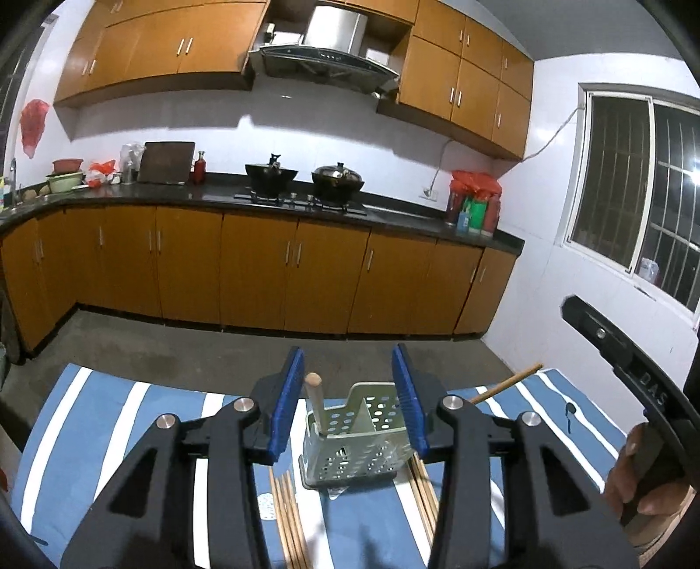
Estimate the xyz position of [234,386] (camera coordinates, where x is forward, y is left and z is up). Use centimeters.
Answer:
(113.4, 54.1, -48.5)

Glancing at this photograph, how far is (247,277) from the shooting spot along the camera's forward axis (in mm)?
1350

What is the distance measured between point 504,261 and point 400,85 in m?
1.37

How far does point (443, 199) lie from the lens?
6.609 feet

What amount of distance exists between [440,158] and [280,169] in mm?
1276

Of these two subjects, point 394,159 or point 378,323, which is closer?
point 378,323

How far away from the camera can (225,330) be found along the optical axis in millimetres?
1486

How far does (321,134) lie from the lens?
5.348 feet

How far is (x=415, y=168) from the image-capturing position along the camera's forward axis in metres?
1.87

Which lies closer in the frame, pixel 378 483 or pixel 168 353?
pixel 378 483

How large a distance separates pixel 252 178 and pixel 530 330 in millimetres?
2037

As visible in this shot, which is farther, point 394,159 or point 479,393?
point 394,159

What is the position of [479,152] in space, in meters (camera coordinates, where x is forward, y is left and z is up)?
(1.896, -1.107, 1.114)

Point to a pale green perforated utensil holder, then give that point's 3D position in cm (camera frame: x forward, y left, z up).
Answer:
(359, 442), at (22.2, -1.0, -14.9)

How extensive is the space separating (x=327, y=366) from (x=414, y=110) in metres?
1.62

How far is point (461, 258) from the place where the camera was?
63.00 inches

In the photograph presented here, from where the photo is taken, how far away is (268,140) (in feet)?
5.13

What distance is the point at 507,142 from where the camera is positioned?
1.54m
